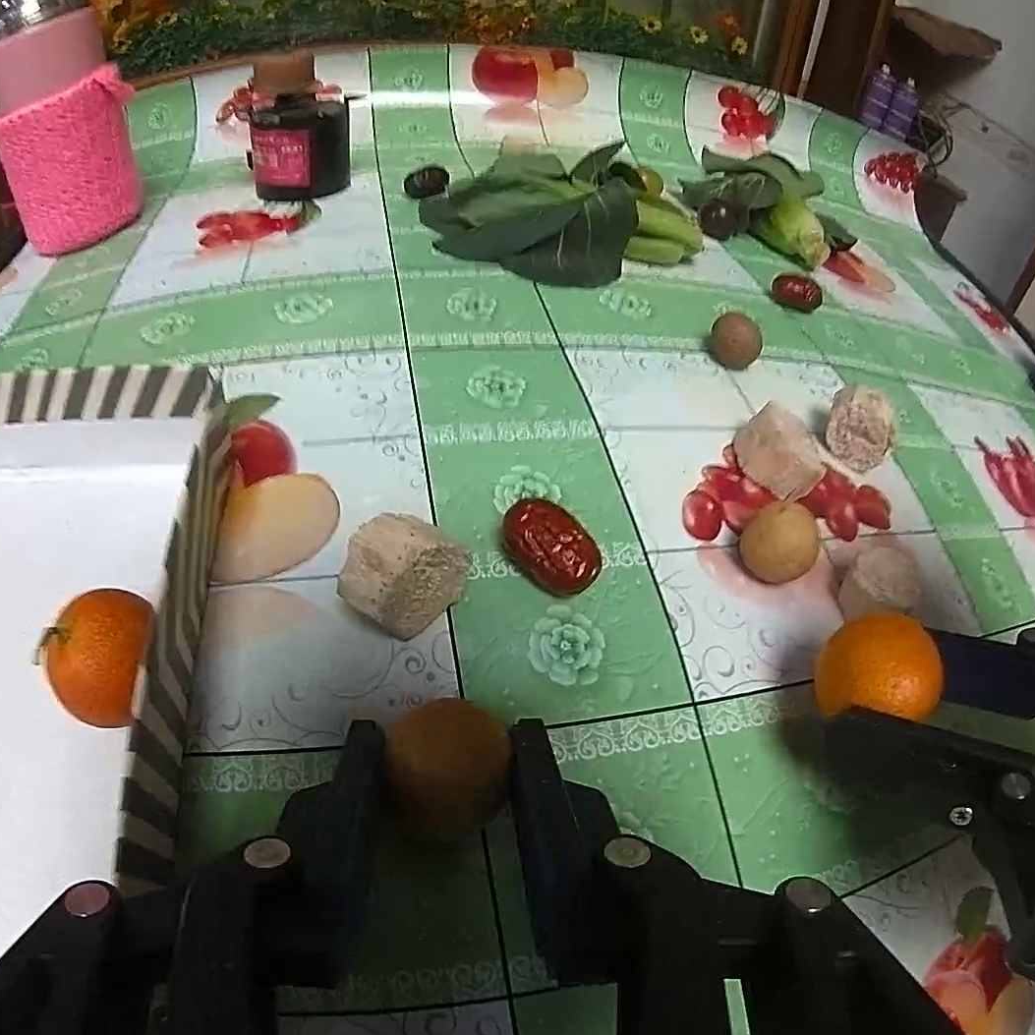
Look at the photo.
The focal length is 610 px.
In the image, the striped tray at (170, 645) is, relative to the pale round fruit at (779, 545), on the left.
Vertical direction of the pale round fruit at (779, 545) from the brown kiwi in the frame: up
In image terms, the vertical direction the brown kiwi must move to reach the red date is up.
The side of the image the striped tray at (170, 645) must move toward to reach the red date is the right.
